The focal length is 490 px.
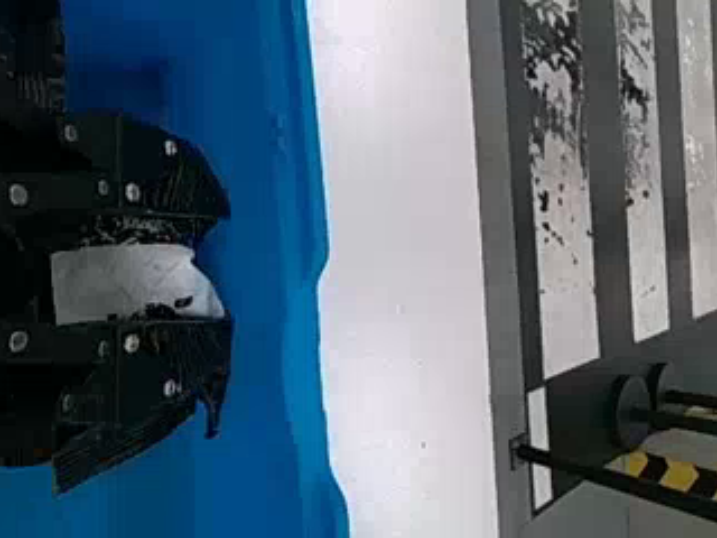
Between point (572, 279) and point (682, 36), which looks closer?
point (572, 279)

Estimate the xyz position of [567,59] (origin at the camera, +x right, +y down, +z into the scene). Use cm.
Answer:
(81.1, -81.2, 182.1)

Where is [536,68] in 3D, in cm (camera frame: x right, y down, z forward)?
(63.7, -71.7, 168.9)

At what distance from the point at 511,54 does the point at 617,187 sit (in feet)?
2.74

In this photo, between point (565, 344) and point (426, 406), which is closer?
point (426, 406)

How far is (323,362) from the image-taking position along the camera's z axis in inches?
10.15

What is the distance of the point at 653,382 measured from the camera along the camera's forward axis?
2.21 metres

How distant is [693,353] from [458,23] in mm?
2904

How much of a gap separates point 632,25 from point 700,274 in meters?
1.42

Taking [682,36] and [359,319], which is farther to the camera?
[682,36]

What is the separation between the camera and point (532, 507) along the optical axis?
162.8 centimetres

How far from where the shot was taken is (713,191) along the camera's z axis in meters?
2.79

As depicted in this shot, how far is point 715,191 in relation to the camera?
2.82 metres

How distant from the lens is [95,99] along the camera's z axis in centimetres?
20.4

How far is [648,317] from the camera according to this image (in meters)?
2.21

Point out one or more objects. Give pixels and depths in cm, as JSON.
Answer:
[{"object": "black packet", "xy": [133, 288], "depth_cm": 19.7}]

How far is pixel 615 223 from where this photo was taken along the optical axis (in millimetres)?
2022

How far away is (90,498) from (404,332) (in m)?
0.17
